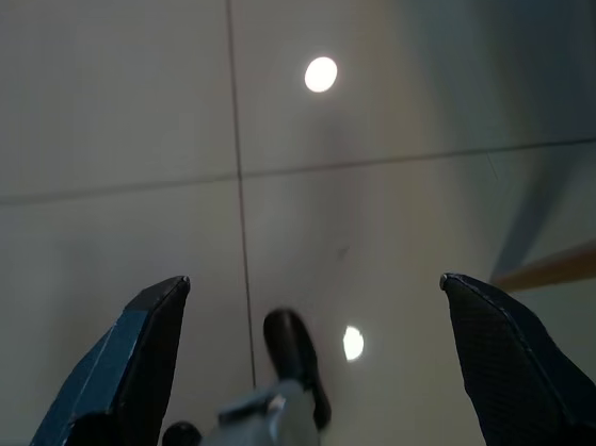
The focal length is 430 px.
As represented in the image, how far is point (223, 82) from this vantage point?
734 mm

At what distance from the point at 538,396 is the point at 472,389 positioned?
0.026m

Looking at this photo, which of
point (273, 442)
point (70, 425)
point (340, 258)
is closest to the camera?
point (70, 425)

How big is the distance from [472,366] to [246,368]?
0.620 m

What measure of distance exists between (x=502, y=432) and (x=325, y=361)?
0.609 m

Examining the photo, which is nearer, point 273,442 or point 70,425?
point 70,425

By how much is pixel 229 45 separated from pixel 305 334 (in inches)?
19.83

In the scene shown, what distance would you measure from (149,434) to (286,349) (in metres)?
0.604

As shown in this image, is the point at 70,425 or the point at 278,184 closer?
the point at 70,425

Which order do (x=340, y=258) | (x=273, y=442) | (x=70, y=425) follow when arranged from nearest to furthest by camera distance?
(x=70, y=425), (x=273, y=442), (x=340, y=258)

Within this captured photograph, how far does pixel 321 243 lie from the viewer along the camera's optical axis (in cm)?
68.3

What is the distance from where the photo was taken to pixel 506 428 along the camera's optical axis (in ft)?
0.271

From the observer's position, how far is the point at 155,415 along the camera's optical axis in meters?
0.083

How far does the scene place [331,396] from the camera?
659 millimetres

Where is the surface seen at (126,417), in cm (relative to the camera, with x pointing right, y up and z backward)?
(-2.8, -3.2, -7.0)

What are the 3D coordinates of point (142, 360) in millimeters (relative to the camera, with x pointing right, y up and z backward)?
(-28, -25, -78)

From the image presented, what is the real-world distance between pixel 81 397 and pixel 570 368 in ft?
0.269

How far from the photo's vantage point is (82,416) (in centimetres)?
6.5

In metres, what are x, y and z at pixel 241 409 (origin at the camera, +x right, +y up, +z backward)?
(-0.041, -0.134, -0.307)

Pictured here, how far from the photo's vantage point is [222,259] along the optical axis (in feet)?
2.277

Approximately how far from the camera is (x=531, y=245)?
0.717 metres

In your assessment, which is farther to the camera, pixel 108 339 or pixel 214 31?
pixel 214 31

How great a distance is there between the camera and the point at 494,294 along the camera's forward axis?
0.305 feet
